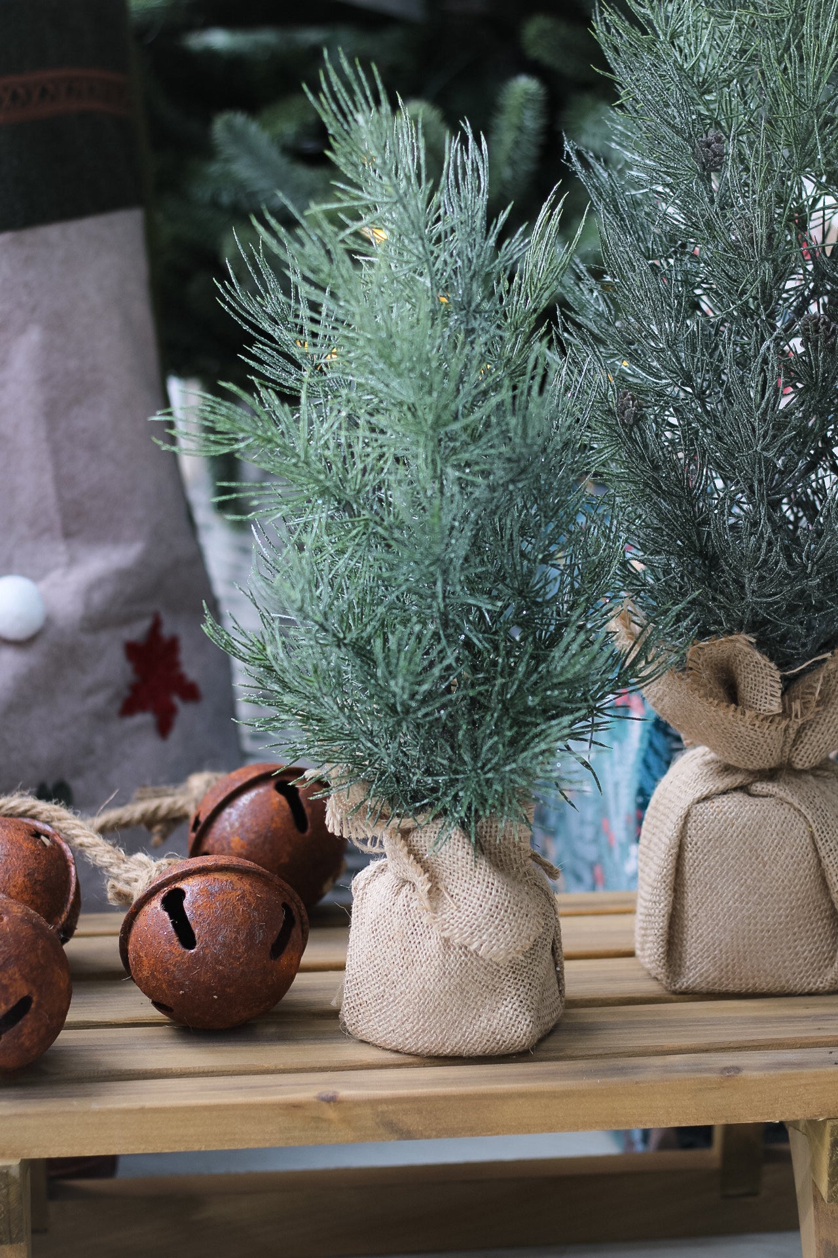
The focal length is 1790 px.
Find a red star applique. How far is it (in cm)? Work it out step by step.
Location: (157, 678)
Edges: (155, 613), (162, 738)
Size in the image = sqrt((162 - 155)^2 + (738 - 613)^2) = 125 px
Physical size: about 7.7 cm
Distance = focal length * physical size / size in the image = 1790 * 7.7 / 125 = 110.3 cm
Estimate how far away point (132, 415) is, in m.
1.090
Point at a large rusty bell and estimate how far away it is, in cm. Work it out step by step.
Location: (215, 943)
Edges: (124, 965), (306, 917)
Size in the image = sqrt((306 - 124)^2 + (965 - 917)^2) = 188 px
Physical size: about 7.6 cm
Distance = focal length * physical size / size in the image = 1790 * 7.6 / 188 = 72.4 cm
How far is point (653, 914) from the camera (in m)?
0.792
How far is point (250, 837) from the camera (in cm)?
83.3
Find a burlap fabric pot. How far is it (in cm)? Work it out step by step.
Location: (448, 936)
Edges: (359, 787), (508, 1052)
Size in the image = sqrt((508 - 359)^2 + (1052 - 787)^2) = 304 px
Physical size: about 12.1 cm
Distance = focal length * physical size / size in the image = 1790 * 12.1 / 304 = 71.2 cm
